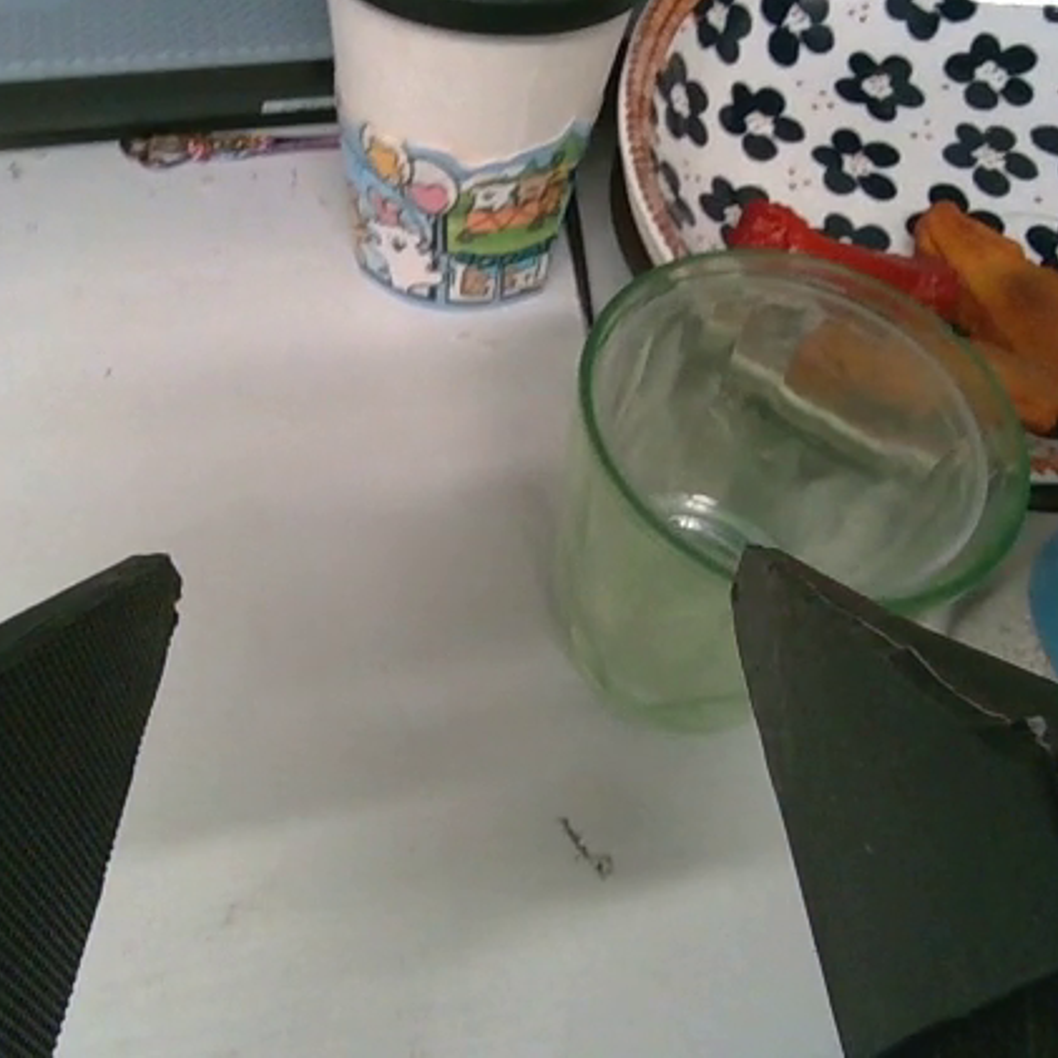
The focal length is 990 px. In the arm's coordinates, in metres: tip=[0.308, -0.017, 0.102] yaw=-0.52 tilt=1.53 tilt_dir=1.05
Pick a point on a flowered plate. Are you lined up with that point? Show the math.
Flowered plate: at (875, 51)
Going straight down, the gripper lands at: (406, 792)
Error right in the image ≈ 0.144 m
Error up in the image ≈ 0.222 m
Image right, in the arm's axes = (cos(yaw), sin(yaw)) = (cos(-0.52), sin(-0.52)) = (0.868, -0.497)
Image up, in the arm's axes = (-sin(yaw), cos(yaw)) = (0.497, 0.868)
Move = error right · image right + error up · image up = 0.144 · (0.868, -0.497) + 0.222 · (0.497, 0.868) = (0.235, 0.121) m
Goal = tip + move = (0.308, -0.017) + (0.235, 0.121) = (0.543, 0.104) m
Length of the move = √(0.235² + 0.121²) = 0.264 m
Lined up (within 0.02 m)? 0.264 ≥ 0.02, so no
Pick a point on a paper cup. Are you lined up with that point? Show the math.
Paper cup: at (466, 126)
Going straight down, the gripper lands at: (406, 792)
Error right in the image ≈ 0.009 m
Error up in the image ≈ 0.138 m
Image right, in the arm's axes = (cos(yaw), sin(yaw)) = (cos(-0.52), sin(-0.52)) = (0.868, -0.497)
Image up, in the arm's axes = (-sin(yaw), cos(yaw)) = (0.497, 0.868)
Move = error right · image right + error up · image up = 0.009 · (0.868, -0.497) + 0.138 · (0.497, 0.868) = (0.076, 0.115) m
Goal = tip + move = (0.308, -0.017) + (0.076, 0.115) = (0.384, 0.098) m
Length of the move = √(0.076² + 0.115²) = 0.138 m
Lined up (within 0.02 m)? 0.138 ≥ 0.02, so no
